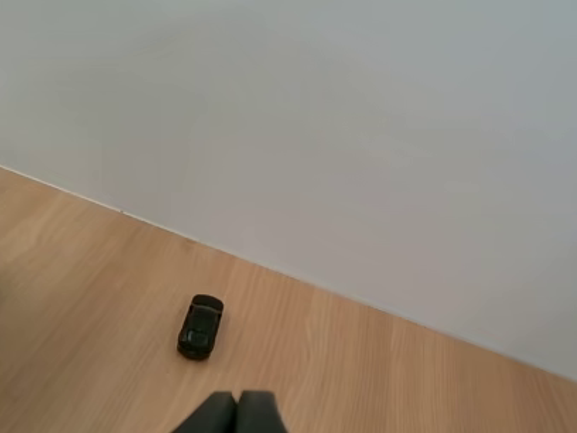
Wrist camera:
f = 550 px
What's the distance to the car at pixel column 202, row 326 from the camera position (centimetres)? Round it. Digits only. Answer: 43
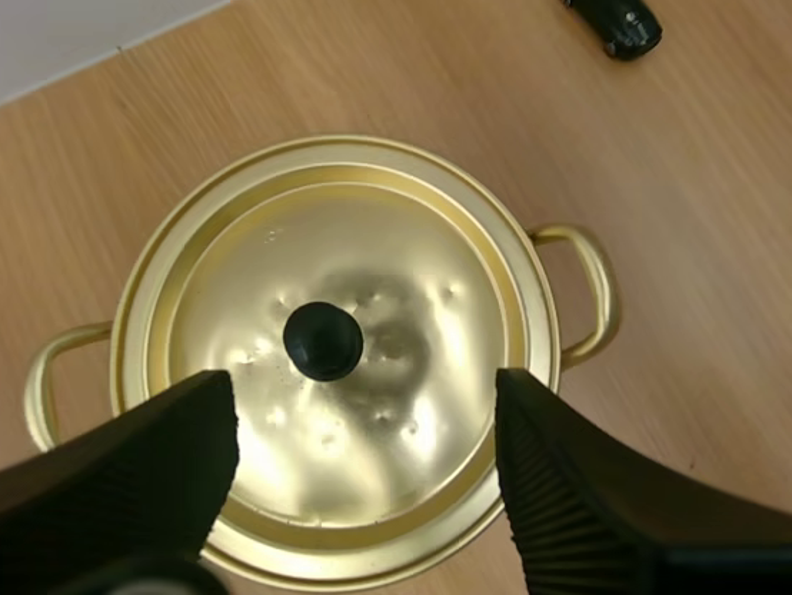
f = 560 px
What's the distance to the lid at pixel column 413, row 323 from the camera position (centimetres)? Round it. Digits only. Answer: 21
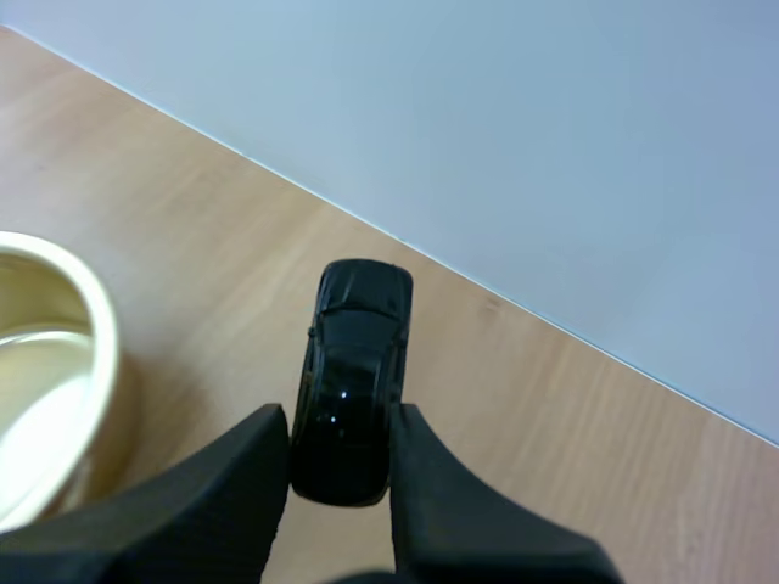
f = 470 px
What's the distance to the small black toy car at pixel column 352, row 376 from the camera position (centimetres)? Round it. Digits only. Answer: 12
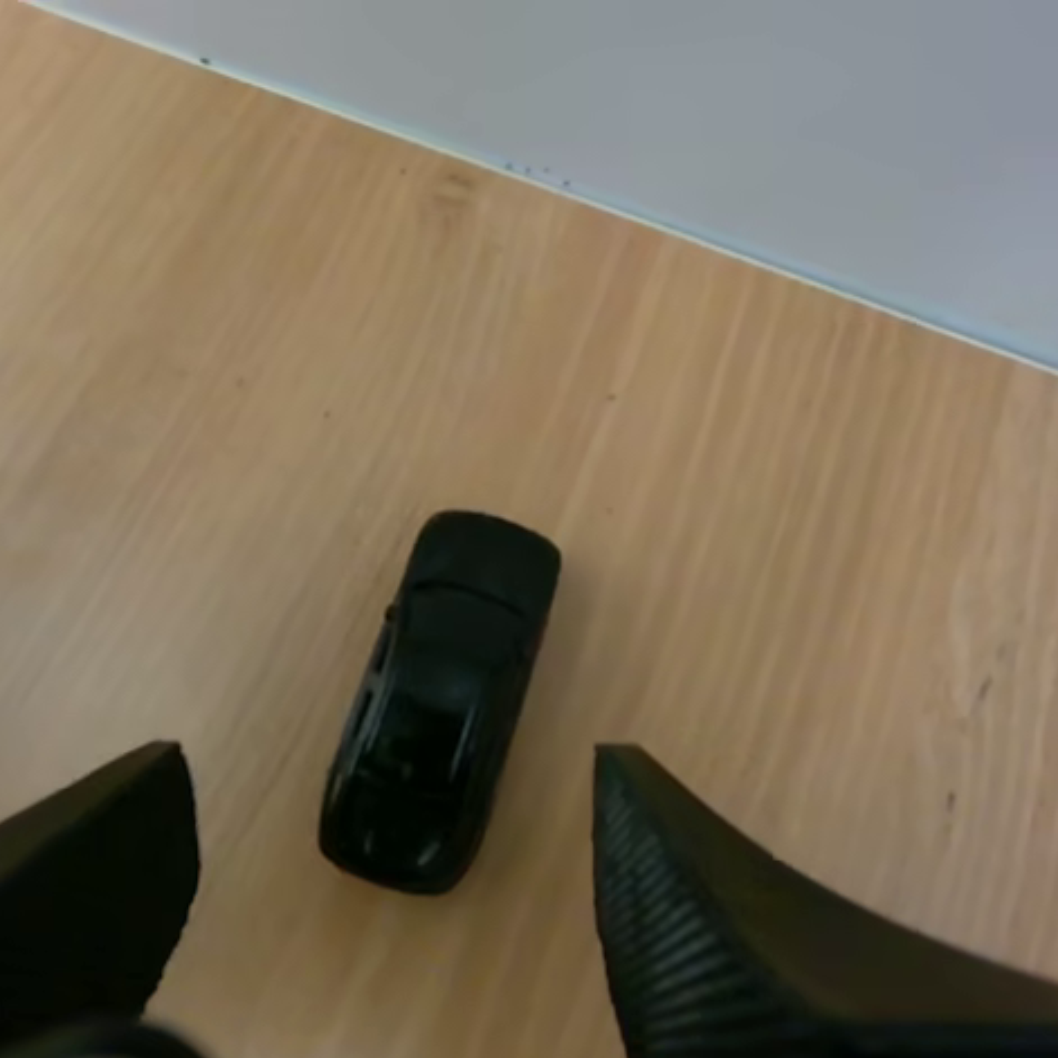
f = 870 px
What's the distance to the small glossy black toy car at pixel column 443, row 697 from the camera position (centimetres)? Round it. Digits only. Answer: 14
